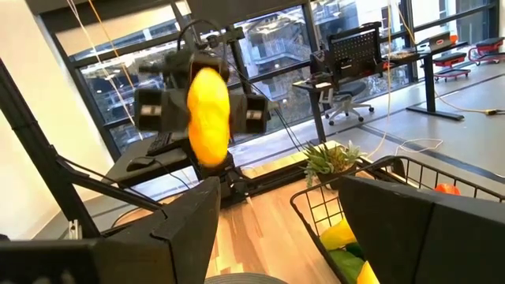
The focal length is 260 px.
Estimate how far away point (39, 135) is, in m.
0.562
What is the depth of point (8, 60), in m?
2.567
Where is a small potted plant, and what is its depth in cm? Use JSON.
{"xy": [330, 162], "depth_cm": 58.4}
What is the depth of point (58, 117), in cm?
292.9
